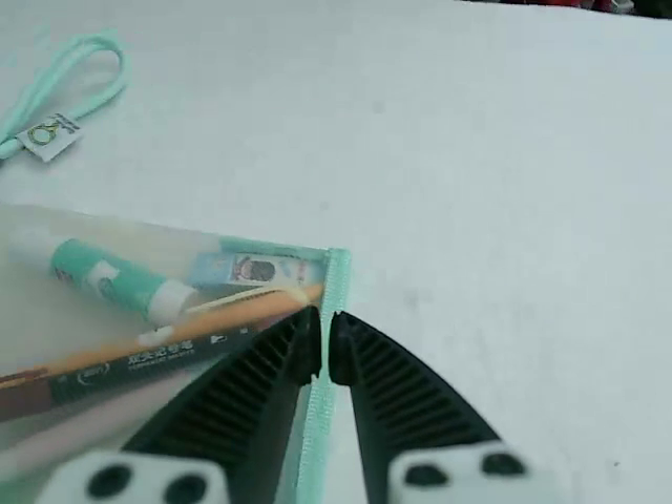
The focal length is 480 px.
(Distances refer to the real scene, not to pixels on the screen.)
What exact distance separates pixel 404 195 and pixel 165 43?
202 millimetres

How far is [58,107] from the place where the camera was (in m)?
0.30

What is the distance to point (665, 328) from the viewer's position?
24.1 cm

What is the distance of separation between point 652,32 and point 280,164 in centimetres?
31.1

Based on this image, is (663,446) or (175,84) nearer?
(663,446)

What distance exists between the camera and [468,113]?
1.014 ft

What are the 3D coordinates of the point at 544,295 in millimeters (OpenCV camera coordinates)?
(110, 26, 246)

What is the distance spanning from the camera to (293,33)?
34.5 centimetres

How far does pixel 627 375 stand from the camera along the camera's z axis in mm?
229

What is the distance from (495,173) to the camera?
28.4 cm

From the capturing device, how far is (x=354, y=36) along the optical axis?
1.133ft

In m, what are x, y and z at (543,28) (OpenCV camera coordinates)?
(0.160, -0.162, 0.359)

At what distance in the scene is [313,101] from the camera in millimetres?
309

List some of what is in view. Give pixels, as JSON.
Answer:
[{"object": "teal-and-white tube", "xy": [105, 278]}]

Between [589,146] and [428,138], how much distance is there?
10.0 centimetres

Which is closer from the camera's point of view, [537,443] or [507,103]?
[537,443]

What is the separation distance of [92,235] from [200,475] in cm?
21.5
